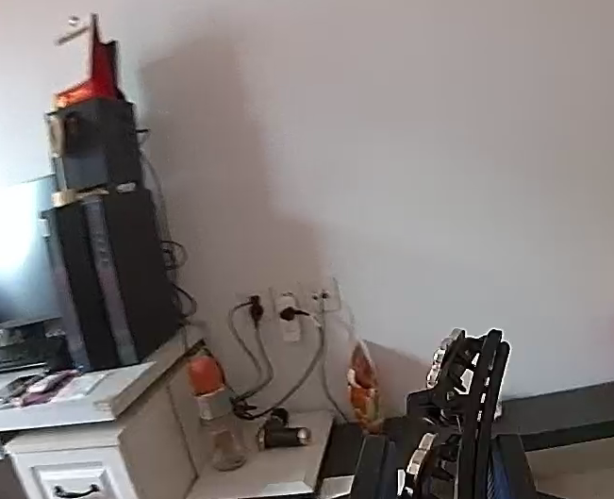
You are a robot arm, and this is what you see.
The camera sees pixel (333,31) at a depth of 1.38 m.
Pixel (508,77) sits 1.32 m from the camera.
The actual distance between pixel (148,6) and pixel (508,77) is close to 0.97 m.
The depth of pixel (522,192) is 1.34 m.
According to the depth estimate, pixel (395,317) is 1.43 m from the camera.
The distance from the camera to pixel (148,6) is 1.45 m.
